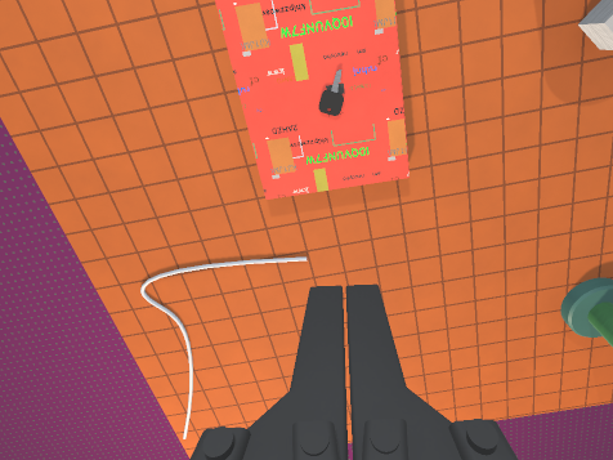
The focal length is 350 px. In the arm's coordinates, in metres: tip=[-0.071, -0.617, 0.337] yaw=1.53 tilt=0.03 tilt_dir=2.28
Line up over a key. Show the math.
Key: at (332, 98)
Going straight down, the gripper lands at: (332, 108)
Offset right in the image: about 0.002 m
Offset up in the image: about 0.011 m
Image right, in the arm's axes = (cos(yaw), sin(yaw)) = (cos(1.53), sin(1.53)) = (0.041, 0.999)
Image up, in the arm's axes = (-sin(yaw), cos(yaw)) = (-0.999, 0.041)
Move = offset right * image right + offset up * image up = 0.002 * (0.041, 0.999) + 0.011 * (-0.999, 0.041) = (-0.011, 0.002) m
Target = tip + move = (-0.071, -0.617) + (-0.011, 0.002) = (-0.082, -0.615) m
Distance to move = sqrt((-0.011)^2 + 0.002^2) = 0.011 m
Lined up before moving (within 0.02 m)? 0.011 < 0.02, so yes
